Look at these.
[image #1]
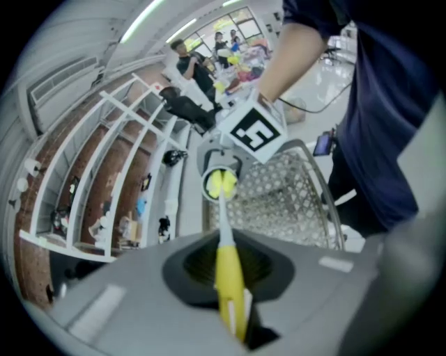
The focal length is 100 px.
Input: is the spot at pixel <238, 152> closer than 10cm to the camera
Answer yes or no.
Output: No
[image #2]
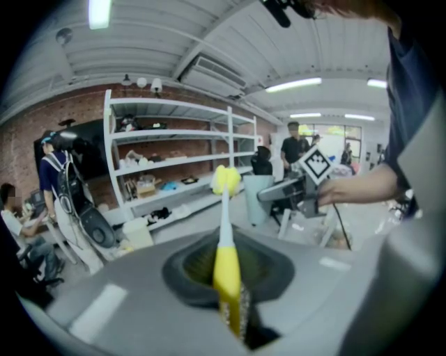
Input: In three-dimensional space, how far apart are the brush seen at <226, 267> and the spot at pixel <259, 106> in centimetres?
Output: ~453.5cm
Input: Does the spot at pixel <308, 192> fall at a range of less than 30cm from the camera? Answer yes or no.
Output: Yes
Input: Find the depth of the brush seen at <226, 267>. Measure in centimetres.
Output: 7.0cm from the camera.
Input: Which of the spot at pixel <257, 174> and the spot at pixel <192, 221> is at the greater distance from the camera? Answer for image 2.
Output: Looks like the spot at pixel <192, 221>.
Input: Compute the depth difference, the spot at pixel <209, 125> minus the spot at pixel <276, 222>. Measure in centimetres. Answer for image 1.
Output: The spot at pixel <209, 125> is farther by 76.7cm.
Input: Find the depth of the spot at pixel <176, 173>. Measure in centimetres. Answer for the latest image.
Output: I'd say 195.6cm.
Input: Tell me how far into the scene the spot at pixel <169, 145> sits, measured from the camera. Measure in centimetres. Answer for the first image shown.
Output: That's 215.9cm.
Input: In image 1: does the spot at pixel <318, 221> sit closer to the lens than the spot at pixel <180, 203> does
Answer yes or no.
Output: Yes
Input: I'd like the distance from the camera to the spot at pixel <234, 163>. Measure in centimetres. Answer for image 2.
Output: Depth: 302.2cm.
